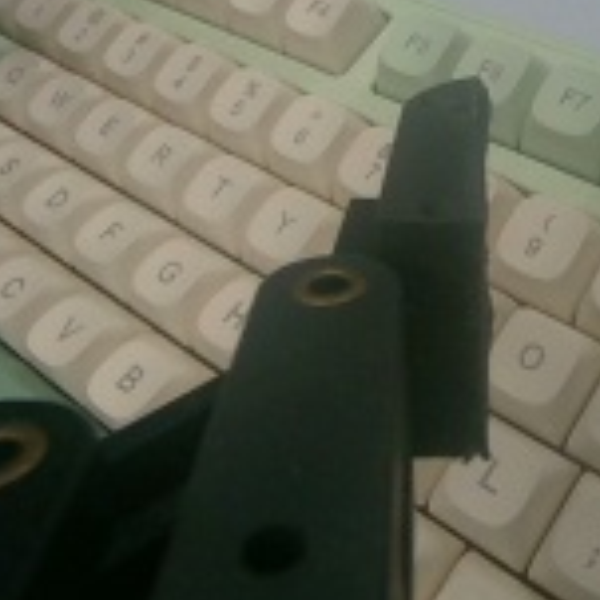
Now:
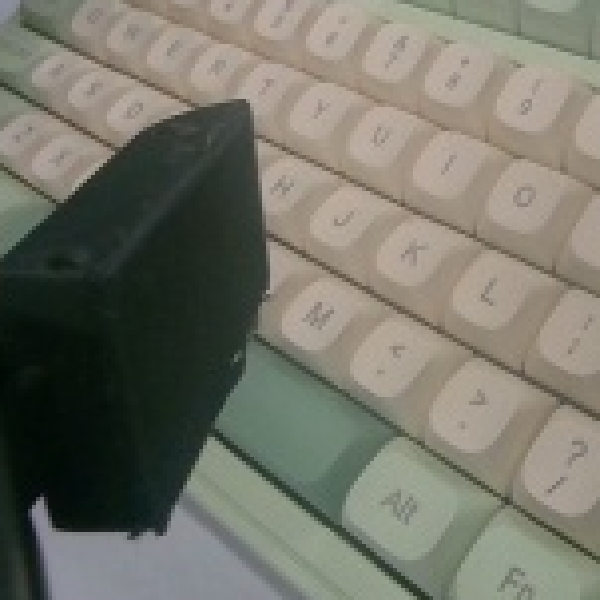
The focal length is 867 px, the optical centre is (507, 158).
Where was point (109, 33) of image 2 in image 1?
[32, 98]
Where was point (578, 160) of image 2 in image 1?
[595, 317]
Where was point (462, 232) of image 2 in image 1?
hidden
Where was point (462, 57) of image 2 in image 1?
hidden
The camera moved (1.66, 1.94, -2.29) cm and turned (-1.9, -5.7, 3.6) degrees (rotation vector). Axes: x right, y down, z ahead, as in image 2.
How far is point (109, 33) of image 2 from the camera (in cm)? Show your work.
Match in image 1: (32, 98)
Lens distortion: small
Without the rotation = (32, 98) rotated by (1.9, 5.7, -3.6) degrees = (134, 99)
Parallax in y = 99 - 33 = 66 px
Pixels from centre = 99 - 158 = -59 px
Depth = (focal length * move down - pixels from centre * move ahead) / parallax = (867 * 1.94 - (-59) * (-2.29)) / 66 = (1681.98 - 135.11) / 66 = 1546.87 / 66 = 23.4 cm
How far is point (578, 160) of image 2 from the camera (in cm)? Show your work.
Match in image 1: (595, 317)
Lens distortion: small
Without the rotation = (595, 317) rotated by (1.9, 5.7, -3.6) degrees = (692, 281)
Parallax in y = 281 - 160 = 121 px
Pixels from centre = 281 - 158 = 123 px
Depth = (focal length * move down - pixels from centre * move ahead) / parallax = (867 * 1.94 - 123 * (-2.29)) / 121 = (1681.98 - (-281.67)) / 121 = 1963.65 / 121 = 16.2 cm
